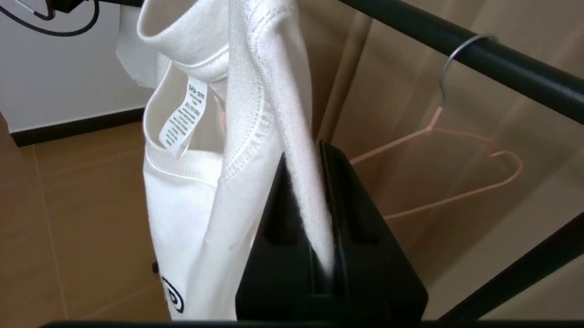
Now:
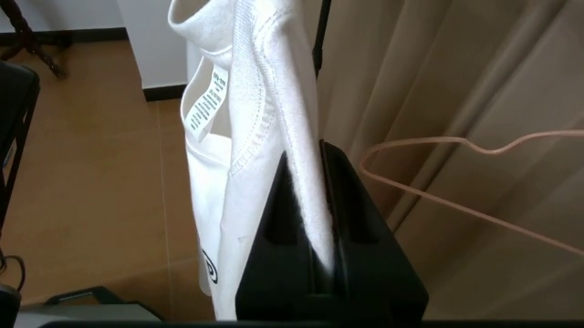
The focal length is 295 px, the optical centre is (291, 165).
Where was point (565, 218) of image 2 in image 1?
[406, 194]
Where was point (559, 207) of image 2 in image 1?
[401, 186]
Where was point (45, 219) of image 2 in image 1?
out of view
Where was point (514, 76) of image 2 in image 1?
[351, 89]
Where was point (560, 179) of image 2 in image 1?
[396, 164]
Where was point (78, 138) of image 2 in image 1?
out of view
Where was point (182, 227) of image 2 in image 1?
[81, 279]
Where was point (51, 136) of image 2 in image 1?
out of view
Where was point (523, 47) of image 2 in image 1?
[352, 67]
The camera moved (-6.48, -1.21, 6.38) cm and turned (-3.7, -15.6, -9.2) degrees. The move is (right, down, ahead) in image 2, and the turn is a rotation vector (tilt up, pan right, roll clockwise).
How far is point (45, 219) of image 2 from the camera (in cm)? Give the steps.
Same point in image 1: out of view, so can't triangulate
Estimated depth ≈ 122.1 cm
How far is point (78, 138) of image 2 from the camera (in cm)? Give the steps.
Same point in image 1: out of view, so can't triangulate
Estimated depth ≈ 152.1 cm
